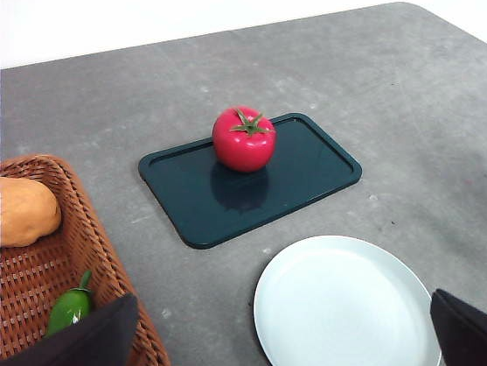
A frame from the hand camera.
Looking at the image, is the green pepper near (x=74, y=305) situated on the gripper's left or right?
left

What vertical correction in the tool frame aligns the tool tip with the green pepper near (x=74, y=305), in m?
down 0.118 meters

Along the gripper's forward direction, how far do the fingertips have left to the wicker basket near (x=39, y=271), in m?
~0.230 meters

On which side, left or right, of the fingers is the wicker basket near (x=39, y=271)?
left

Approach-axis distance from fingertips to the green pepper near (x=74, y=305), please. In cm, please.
~17.3 centimeters

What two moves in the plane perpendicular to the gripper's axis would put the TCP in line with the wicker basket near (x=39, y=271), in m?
left 0.236 meters, then down 0.120 meters

